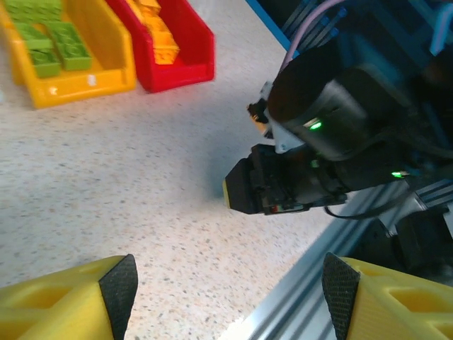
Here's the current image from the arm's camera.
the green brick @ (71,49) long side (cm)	7
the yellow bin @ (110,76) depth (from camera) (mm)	330
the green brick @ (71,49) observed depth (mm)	343
